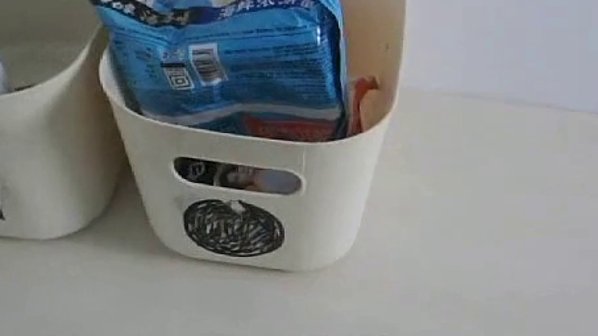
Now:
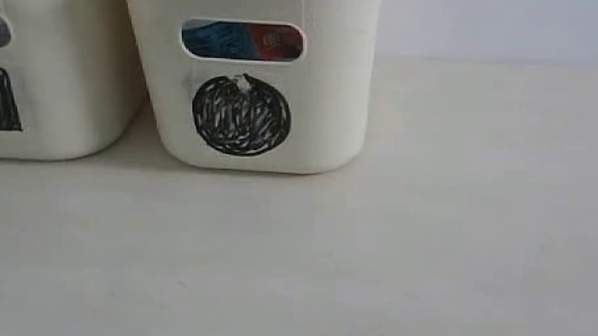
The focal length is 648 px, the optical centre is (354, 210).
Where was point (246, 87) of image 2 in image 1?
[240, 209]
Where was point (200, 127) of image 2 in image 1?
[191, 232]
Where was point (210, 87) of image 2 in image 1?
[202, 205]
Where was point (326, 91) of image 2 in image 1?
[322, 216]
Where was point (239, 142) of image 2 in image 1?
[230, 247]
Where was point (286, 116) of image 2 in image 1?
[279, 233]
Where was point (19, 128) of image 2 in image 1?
[0, 217]
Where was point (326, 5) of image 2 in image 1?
[326, 158]
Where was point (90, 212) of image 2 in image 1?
[77, 317]
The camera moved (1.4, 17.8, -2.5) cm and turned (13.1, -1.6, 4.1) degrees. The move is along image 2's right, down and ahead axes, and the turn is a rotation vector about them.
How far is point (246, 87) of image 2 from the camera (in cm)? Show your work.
In image 1: (240, 209)
Lens distortion: small
With the camera's turn undone = (240, 209) rotated by (-13.1, 1.6, -4.1) degrees = (261, 367)
Disparity in y = 367 - 87 = 280 px
Pixels from centre = 367 - 210 = 157 px
Depth = (focal length * move down - pixels from centre * move ahead) / disparity = (648 * 17.8 - 157 * (-2.5)) / 280 = (11534.4 - (-392.5)) / 280 = 11926.9 / 280 = 42.6 cm
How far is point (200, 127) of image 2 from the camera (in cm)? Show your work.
In image 1: (191, 232)
Lens distortion: small
With the camera's turn undone = (191, 232) rotated by (-13.1, 1.6, -4.1) degrees = (212, 395)
Disparity in y = 395 - 127 = 268 px
Pixels from centre = 395 - 210 = 185 px
Depth = (focal length * move down - pixels from centre * move ahead) / disparity = (648 * 17.8 - 185 * (-2.5)) / 268 = (11534.4 - (-462.5)) / 268 = 11996.9 / 268 = 44.8 cm
